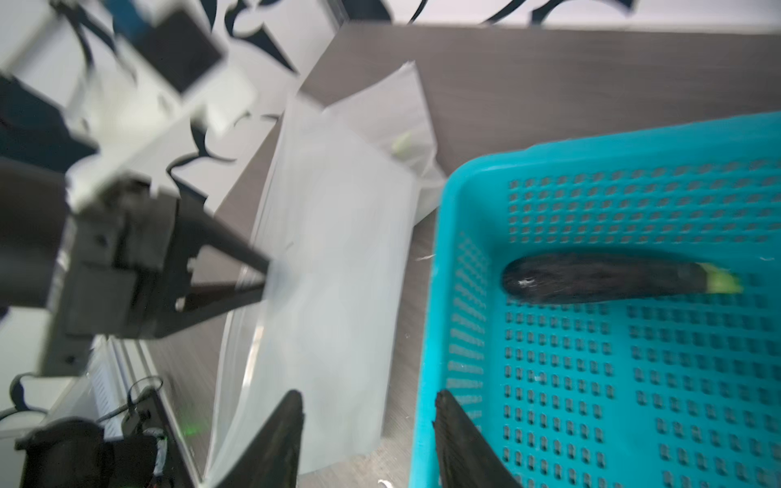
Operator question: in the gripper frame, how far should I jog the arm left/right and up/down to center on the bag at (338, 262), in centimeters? Aligning the claw with the bag at (338, 262) in the tool frame takes 3.2 centimeters left and 2.1 centimeters down.
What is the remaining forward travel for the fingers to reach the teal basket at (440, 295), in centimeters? That'd be 9.1 centimeters.
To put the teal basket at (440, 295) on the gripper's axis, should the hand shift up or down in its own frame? For pointing at the teal basket at (440, 295), the required vertical shift in the tool frame is down.
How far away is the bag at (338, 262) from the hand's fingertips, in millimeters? The fingertips are 132 millimeters from the bag at (338, 262).
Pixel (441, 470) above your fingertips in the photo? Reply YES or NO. NO.
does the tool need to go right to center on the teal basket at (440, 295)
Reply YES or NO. YES.
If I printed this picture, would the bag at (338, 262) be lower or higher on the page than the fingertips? The bag at (338, 262) is higher in the picture.
